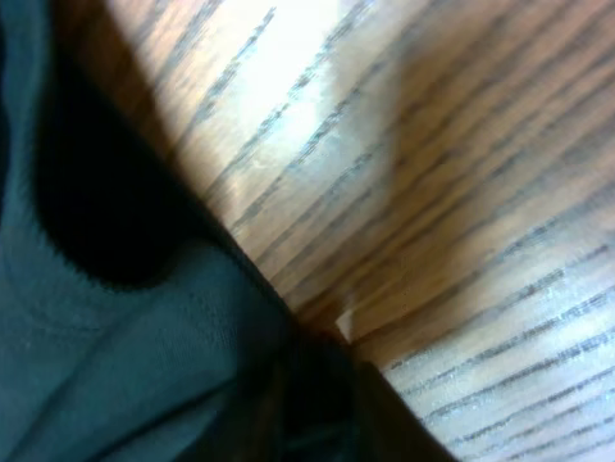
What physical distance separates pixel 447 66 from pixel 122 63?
66 mm

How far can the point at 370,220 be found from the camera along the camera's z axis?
87mm

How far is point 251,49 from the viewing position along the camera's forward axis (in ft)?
0.264

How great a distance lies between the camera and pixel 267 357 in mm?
95

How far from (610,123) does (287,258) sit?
0.219 ft

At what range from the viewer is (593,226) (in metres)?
0.077

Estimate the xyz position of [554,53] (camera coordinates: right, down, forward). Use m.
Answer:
(0.042, -0.030, 0.069)

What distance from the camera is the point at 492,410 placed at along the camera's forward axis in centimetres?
9.6

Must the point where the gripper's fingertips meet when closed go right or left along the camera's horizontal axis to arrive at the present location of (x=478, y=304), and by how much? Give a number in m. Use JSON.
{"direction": "right", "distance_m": 0.035}

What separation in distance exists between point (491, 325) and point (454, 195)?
3.0 cm

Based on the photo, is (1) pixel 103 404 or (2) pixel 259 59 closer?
(2) pixel 259 59

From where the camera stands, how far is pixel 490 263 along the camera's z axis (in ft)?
0.276

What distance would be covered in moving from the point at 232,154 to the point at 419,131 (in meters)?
0.039

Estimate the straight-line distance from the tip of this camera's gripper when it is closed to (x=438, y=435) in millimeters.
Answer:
35

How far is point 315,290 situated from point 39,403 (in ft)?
0.247

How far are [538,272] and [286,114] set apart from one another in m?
0.060

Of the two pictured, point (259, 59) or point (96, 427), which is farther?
point (96, 427)

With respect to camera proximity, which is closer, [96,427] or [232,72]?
[232,72]

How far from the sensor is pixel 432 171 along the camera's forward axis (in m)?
0.081

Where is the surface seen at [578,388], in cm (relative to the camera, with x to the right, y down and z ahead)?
(5.9, 3.4, 8.9)

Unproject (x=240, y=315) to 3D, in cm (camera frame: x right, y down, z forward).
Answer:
(-1.5, 1.9, 9.3)

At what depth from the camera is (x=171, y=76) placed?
8.6cm

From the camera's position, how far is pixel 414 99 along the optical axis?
0.253 feet

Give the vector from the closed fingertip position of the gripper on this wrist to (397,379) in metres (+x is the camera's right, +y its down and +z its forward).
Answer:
(0.020, 0.001, 0.004)
